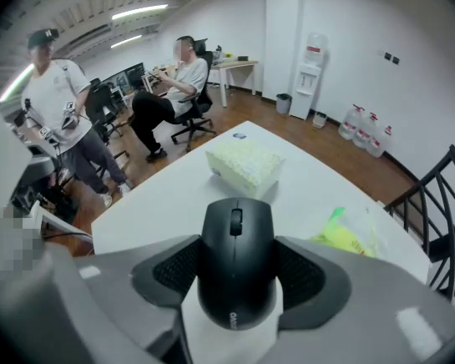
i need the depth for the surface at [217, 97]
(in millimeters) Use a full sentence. Relative to the camera, the surface at [217, 97] sits at a depth of 2642 millimeters.
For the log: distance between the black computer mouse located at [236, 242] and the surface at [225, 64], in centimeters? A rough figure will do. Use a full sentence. distance from the black computer mouse located at [236, 242] to the surface at [225, 64] is roughly 262 centimeters
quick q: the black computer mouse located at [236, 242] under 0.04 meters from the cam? no
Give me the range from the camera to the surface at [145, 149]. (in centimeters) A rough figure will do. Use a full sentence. The z-distance from the camera to the surface at [145, 149] is 177 centimeters.
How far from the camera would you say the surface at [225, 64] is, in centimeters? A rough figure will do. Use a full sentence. The distance from the camera to the surface at [225, 64] is 170 centimeters.
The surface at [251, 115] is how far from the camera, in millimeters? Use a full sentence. In this image, the depth of the surface at [251, 115] is roughly 1968 millimeters.
